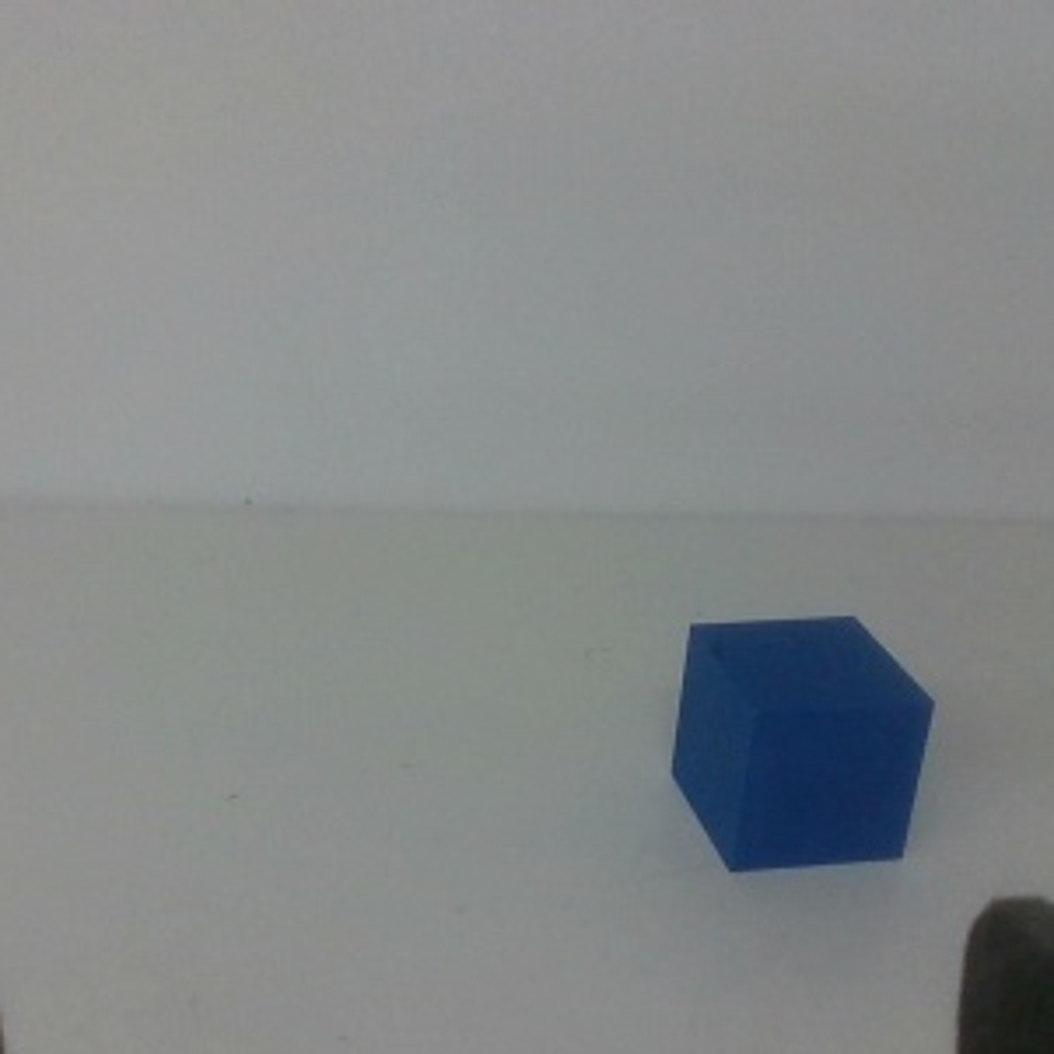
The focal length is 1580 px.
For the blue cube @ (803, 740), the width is 7 cm.
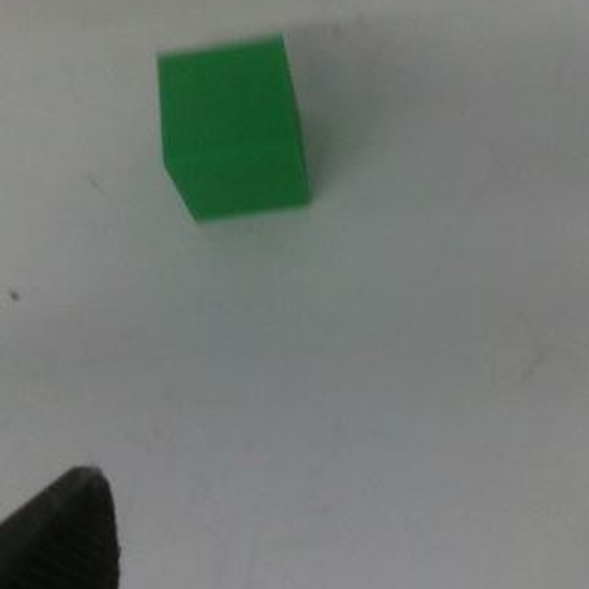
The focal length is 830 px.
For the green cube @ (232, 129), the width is 5 cm.
